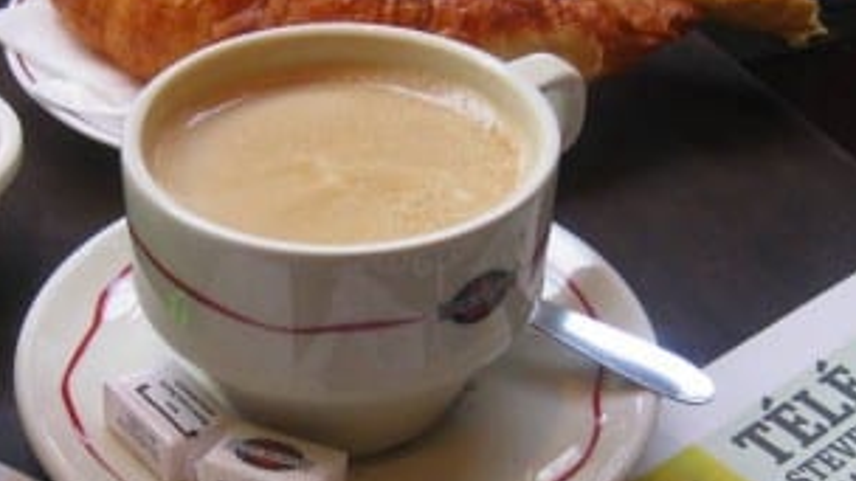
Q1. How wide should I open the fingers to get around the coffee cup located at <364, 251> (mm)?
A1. 102

